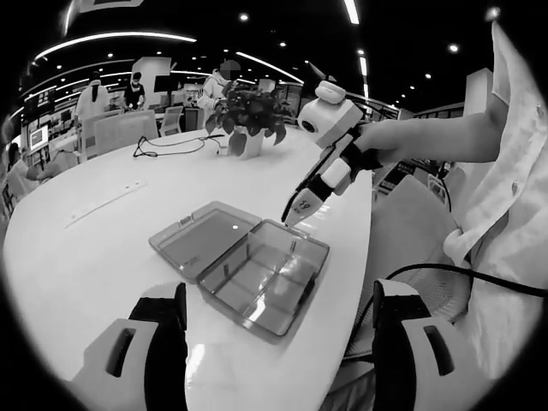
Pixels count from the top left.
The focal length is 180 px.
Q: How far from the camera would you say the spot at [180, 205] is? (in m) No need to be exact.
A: Around 0.36 m.
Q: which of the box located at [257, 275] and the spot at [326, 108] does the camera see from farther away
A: The box located at [257, 275].
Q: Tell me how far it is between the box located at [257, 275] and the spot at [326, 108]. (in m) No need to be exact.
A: Around 0.25 m.
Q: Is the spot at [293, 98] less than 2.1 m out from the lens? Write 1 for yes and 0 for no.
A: 0
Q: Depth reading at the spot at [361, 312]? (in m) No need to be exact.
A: Around 0.21 m.
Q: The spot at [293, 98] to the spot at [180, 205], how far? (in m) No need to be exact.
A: Around 5.59 m.
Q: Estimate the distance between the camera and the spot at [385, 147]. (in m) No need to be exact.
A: Around 0.19 m.
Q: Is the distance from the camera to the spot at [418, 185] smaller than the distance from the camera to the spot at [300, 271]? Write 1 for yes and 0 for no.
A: 0
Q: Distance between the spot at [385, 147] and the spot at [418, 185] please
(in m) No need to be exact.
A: Around 0.25 m.
